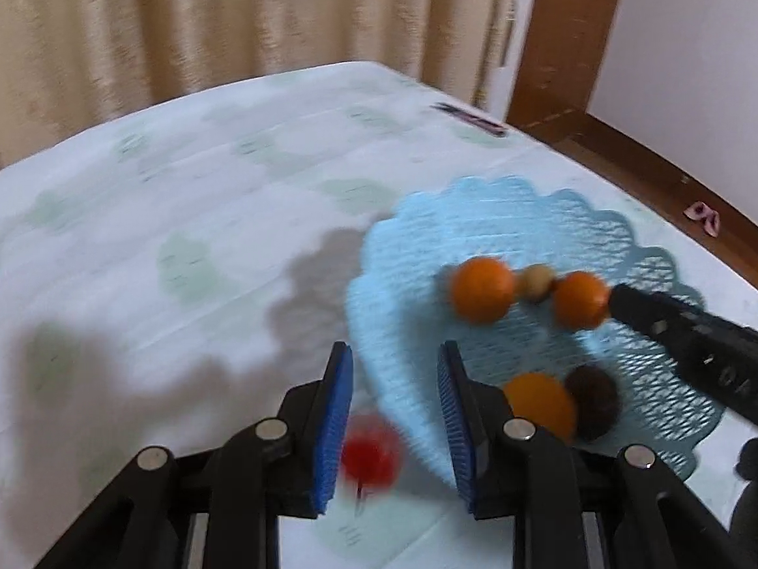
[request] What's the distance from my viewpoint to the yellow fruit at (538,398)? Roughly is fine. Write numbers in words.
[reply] One hundred seventy millimetres.
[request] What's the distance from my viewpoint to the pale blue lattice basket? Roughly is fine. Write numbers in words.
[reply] Two hundred thirteen millimetres.
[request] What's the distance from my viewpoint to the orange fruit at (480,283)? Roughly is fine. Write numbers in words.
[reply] Two hundred twenty-five millimetres.
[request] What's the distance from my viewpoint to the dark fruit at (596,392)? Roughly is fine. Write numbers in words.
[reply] One hundred eighty-two millimetres.
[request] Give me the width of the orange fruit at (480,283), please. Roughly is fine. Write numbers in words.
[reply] Thirty-nine millimetres.
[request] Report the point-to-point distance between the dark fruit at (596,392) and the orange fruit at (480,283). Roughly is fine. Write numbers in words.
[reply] Ninety millimetres.
